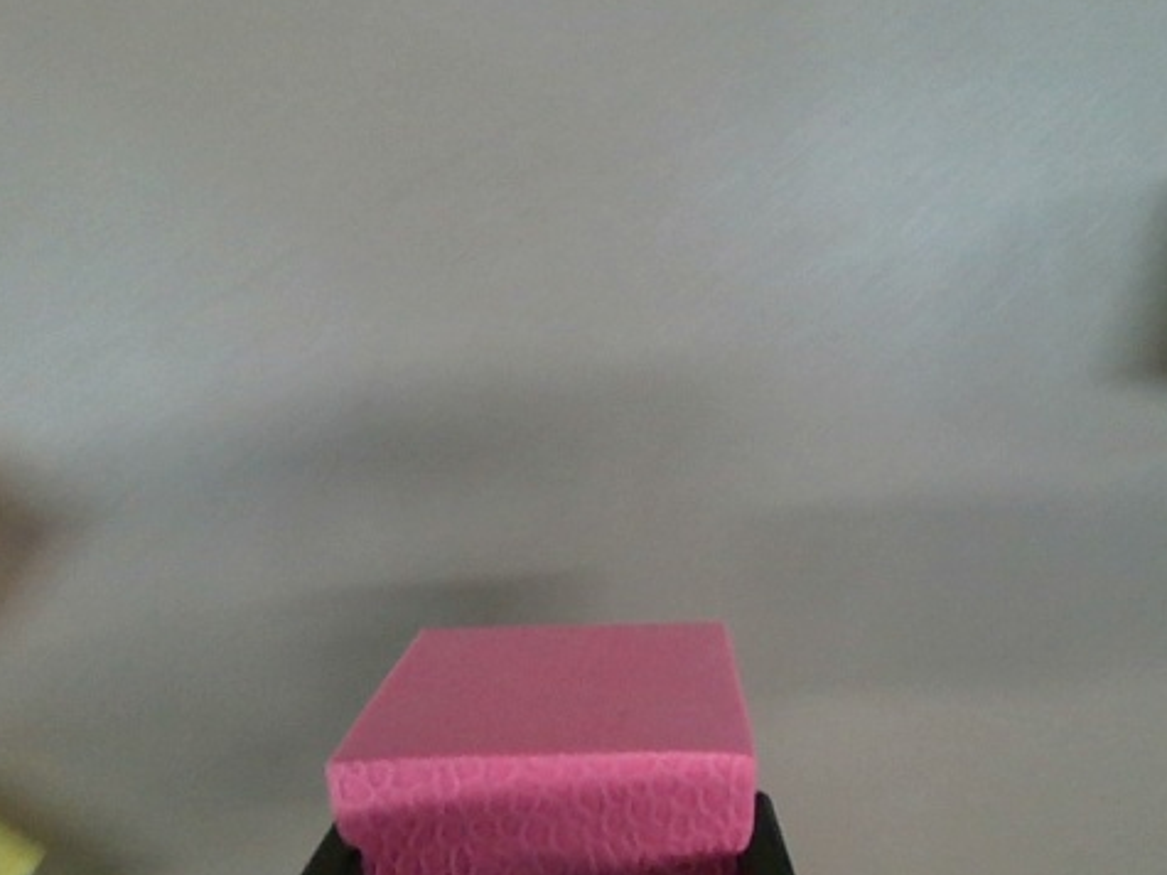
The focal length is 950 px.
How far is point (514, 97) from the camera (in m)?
0.28
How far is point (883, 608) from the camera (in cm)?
29.9
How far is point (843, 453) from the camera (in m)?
0.29
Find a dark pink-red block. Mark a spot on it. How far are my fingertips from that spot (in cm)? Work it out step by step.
Where the fingertips would meet: pixel (560, 832), depth ~ 16.4 cm
Dark pink-red block: pixel (544, 787), depth ~ 13.4 cm
Ahead = object depth - fingertip depth = 13.4 - 16.4 = -3.0 cm
Right of the fingertips ~ 0.0 cm
Down from the fingertips ~ -1.7 cm
Distance = sqrt(ahead**2 + right**2 + down**2) = sqrt((-3.0)**2 + 0.0**2 + (-1.7)**2) = 3.4 cm
